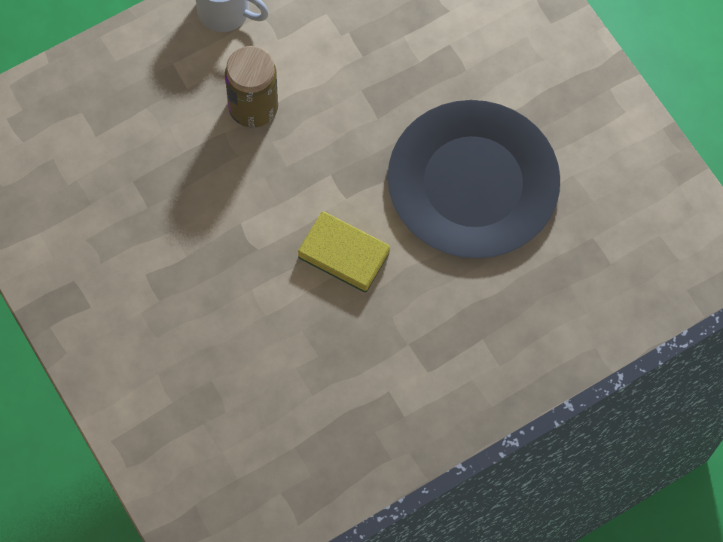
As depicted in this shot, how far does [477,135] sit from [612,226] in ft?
0.725

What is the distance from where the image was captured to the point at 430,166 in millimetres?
2536

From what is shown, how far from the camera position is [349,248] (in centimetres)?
246.9

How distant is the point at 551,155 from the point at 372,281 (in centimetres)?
30.2

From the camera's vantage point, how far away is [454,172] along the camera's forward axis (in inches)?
99.73

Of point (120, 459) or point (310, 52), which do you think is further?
point (310, 52)

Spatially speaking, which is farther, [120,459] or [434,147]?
[434,147]

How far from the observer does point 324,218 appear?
2483 mm

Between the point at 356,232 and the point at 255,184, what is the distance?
0.159 meters

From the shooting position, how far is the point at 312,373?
2431mm

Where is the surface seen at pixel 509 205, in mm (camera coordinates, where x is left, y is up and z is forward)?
(-198, 87, 2517)

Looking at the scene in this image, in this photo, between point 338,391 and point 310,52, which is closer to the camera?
point 338,391

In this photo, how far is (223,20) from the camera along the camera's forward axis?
257.7 cm

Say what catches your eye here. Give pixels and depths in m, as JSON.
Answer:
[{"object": "sponge", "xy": [343, 251], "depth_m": 2.467}]

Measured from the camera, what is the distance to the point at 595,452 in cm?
248.1

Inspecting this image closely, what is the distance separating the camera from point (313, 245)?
2.469 meters

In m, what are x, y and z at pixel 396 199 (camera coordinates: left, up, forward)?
(-0.047, 0.095, 2.505)

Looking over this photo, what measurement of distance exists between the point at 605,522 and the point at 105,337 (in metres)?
1.082
